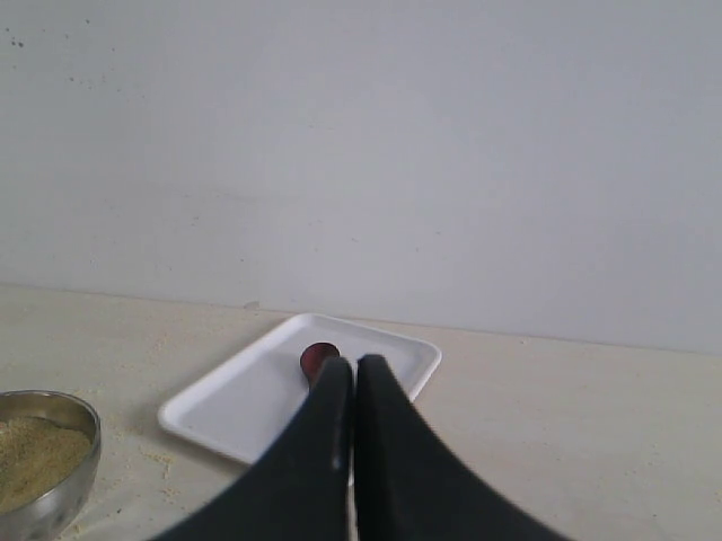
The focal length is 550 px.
Query: Which sits closer to the camera, point <87, 280> or point <100, 20>, in this frame?
Result: Point <100, 20>
Query: Less than 220 millimetres between the lens and point <221, 407>? True or false?
Result: False
Query: Tell me how far into the scene point <697, 383> sits, measured from the camera. Write numbers in words.
Result: Six hundred seven millimetres
Query: Which one is closer up, point <95, 61> or point <133, 427>?
Result: Point <133, 427>
